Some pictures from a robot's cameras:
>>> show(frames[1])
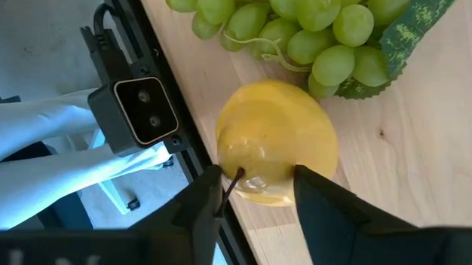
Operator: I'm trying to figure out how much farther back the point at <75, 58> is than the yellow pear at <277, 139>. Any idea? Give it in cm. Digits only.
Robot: 103.9
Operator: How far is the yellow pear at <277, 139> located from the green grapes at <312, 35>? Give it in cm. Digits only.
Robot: 5.2
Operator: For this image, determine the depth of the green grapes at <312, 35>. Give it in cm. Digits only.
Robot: 11.5
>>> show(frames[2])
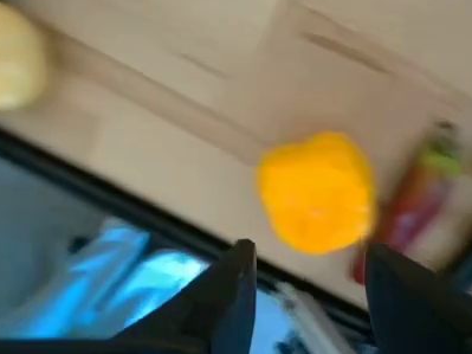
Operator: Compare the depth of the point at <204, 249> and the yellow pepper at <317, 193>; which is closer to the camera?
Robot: yellow pepper at <317, 193>
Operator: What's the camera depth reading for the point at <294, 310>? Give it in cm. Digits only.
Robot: 31.2
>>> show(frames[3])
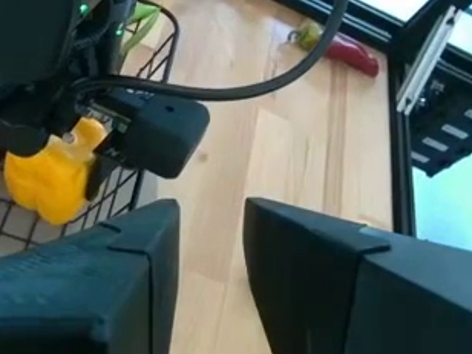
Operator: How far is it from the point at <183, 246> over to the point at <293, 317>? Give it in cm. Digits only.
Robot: 38.8
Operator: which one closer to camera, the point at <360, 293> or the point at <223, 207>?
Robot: point at <360, 293>
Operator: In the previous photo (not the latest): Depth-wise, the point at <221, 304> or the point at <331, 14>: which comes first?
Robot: point at <221, 304>
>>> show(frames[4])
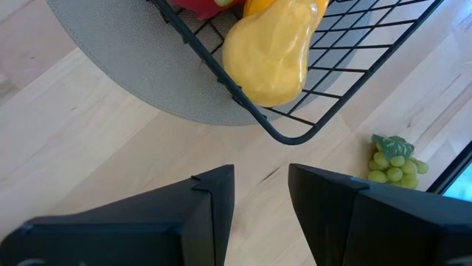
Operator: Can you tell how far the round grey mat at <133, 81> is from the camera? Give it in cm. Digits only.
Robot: 22.0
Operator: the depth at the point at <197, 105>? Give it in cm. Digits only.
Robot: 24.6
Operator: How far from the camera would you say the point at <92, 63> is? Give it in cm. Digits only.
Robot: 20.7
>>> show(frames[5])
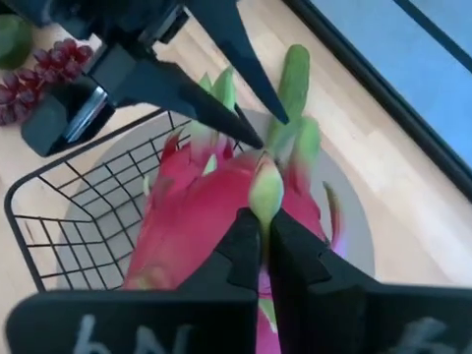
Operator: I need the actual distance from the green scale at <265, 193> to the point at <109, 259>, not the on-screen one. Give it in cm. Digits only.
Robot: 31.5
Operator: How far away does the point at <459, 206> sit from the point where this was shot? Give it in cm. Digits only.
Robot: 43.7
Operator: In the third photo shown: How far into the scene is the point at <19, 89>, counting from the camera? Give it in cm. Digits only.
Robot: 24.1
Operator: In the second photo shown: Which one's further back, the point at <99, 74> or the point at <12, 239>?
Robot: point at <12, 239>
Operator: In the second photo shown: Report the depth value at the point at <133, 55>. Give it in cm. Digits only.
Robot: 28.5
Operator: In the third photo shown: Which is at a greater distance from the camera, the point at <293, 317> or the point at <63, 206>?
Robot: point at <63, 206>
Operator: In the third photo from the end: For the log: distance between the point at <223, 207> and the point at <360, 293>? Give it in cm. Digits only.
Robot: 44.9
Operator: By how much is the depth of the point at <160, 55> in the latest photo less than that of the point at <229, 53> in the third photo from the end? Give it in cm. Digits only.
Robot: 17.9
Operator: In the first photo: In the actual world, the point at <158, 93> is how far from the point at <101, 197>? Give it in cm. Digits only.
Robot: 142.4
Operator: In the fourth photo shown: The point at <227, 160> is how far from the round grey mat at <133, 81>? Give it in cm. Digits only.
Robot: 12.5
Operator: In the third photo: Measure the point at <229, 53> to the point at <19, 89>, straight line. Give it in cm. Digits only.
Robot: 42.4
